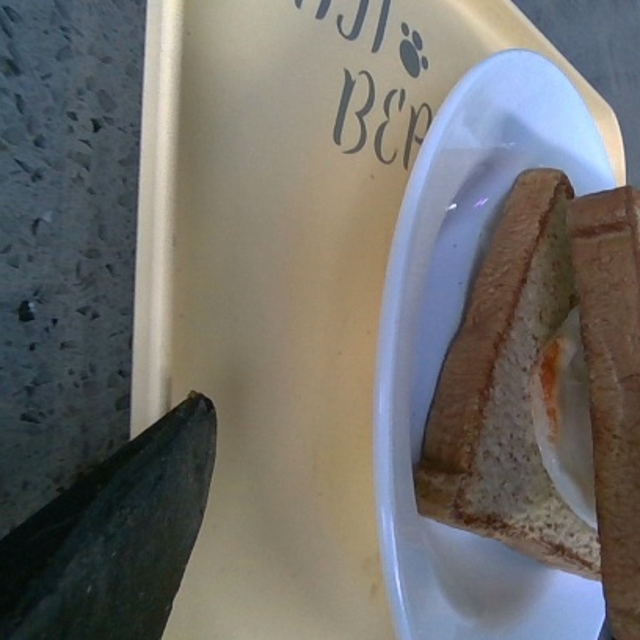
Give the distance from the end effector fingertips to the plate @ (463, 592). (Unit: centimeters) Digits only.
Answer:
9.5
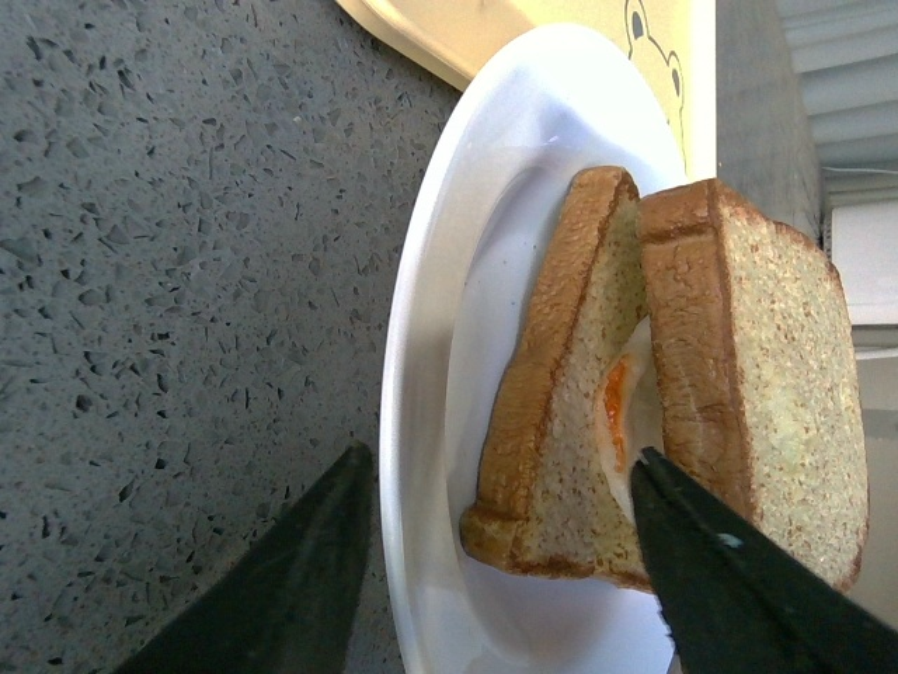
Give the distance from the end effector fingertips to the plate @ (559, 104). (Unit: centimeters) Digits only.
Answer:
8.6
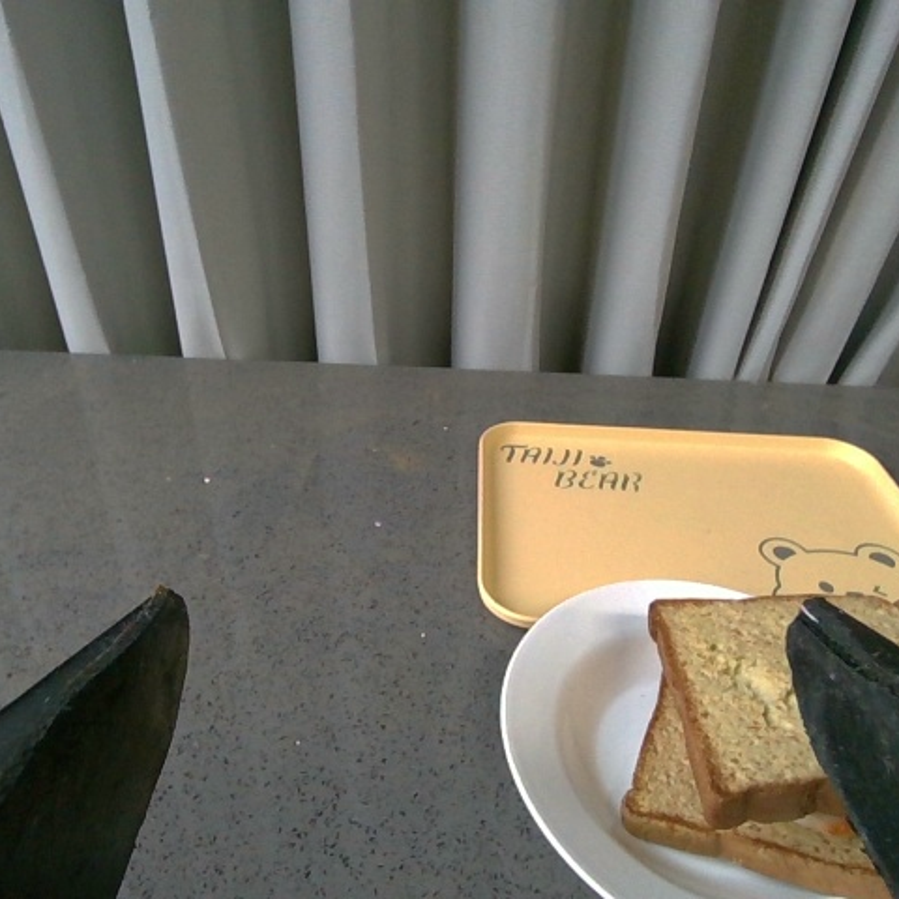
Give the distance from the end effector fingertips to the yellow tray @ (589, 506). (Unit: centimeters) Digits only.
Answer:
44.4
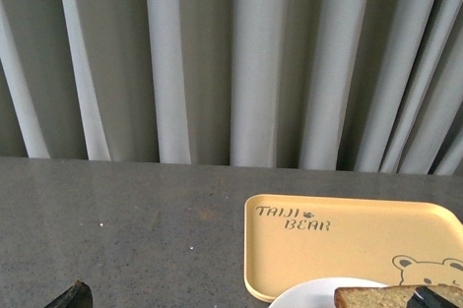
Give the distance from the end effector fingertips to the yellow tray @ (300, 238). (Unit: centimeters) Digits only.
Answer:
44.2
